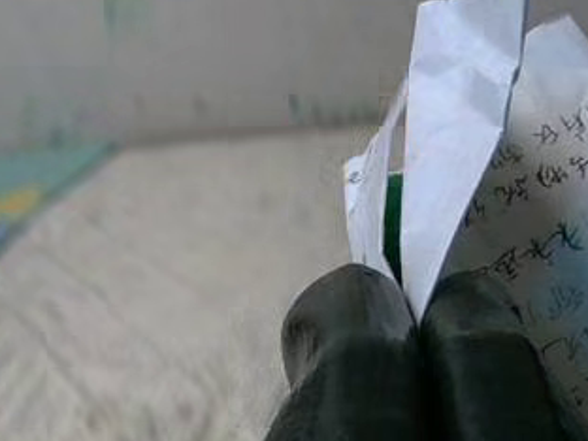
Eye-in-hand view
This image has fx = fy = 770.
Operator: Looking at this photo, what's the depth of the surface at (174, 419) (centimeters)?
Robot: About 75.5 cm
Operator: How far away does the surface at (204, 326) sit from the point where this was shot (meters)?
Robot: About 0.899 m
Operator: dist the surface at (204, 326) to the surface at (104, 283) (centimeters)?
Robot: About 21.4 cm
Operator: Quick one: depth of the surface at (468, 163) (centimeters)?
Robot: About 9.2 cm
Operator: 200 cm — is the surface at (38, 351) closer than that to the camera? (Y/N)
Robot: Y
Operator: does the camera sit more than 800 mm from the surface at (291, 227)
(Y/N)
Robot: Y
